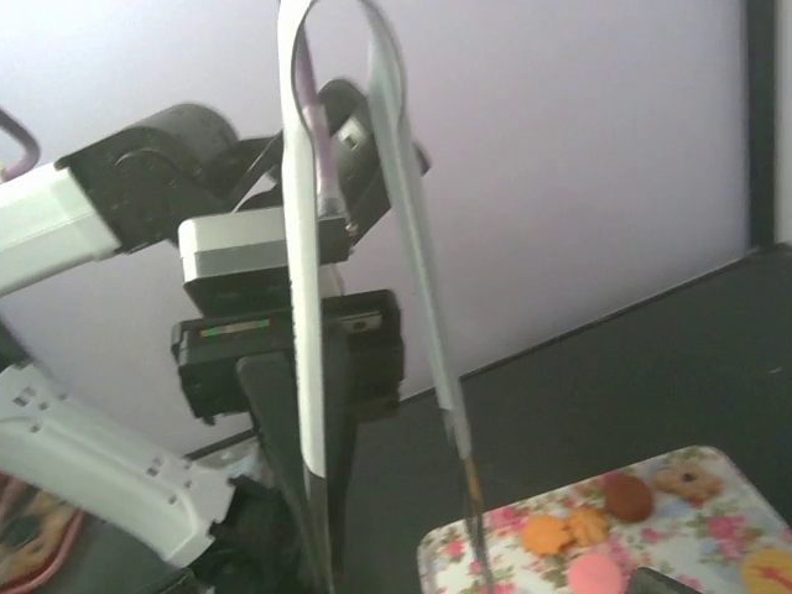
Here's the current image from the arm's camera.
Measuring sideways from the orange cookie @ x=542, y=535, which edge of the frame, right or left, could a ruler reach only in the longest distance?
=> Left
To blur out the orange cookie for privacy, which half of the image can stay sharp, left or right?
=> Left
